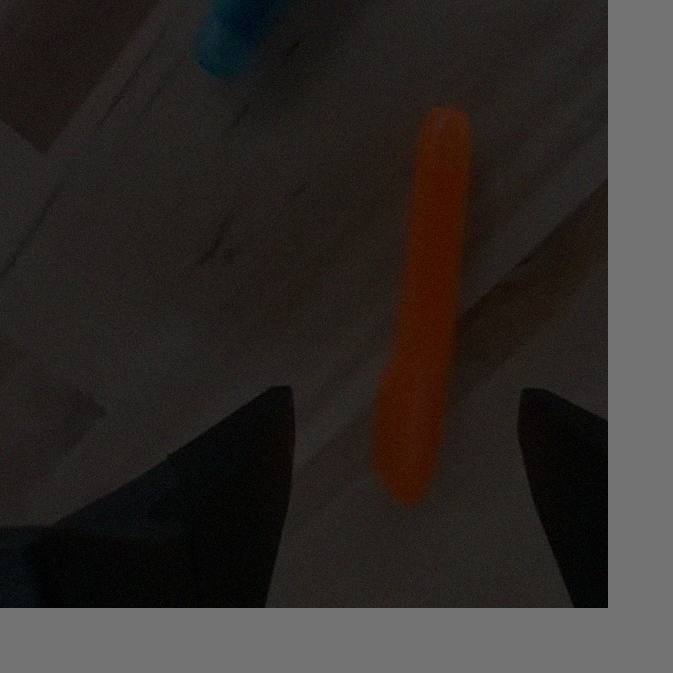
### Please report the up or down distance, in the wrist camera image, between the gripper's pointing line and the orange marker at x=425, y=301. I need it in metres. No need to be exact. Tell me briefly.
Estimate: 0.02 meters up.

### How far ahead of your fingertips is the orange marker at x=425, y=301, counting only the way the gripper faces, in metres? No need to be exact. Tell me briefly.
About 0.02 meters along the axis.

